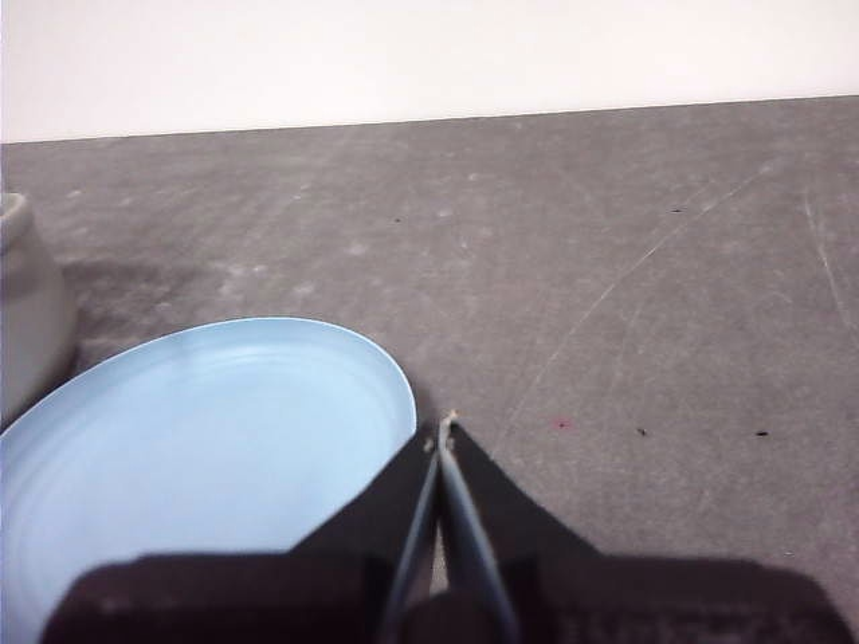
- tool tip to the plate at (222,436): 211 mm
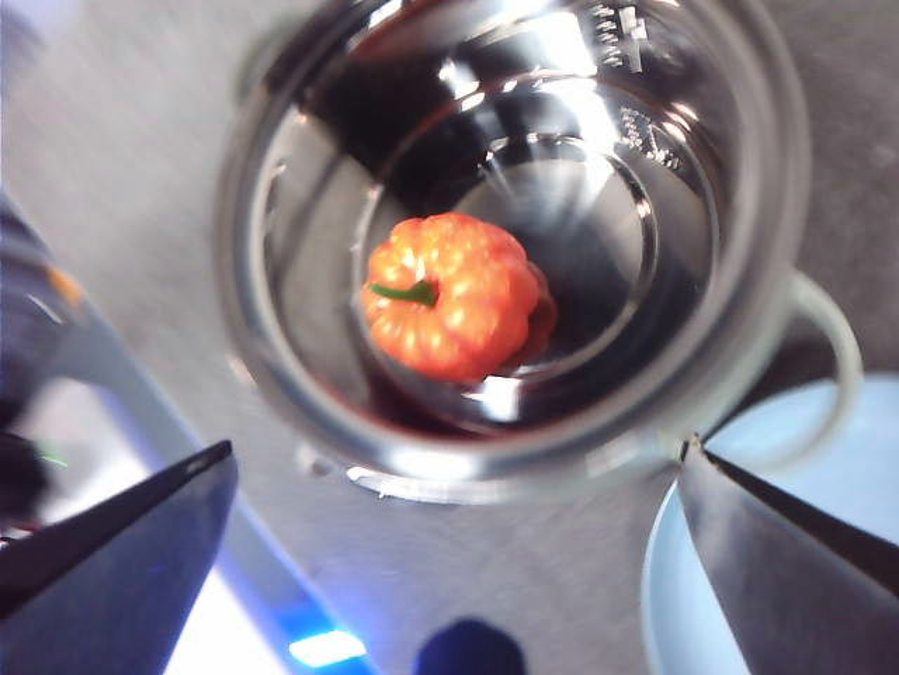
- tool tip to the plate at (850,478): 247 mm
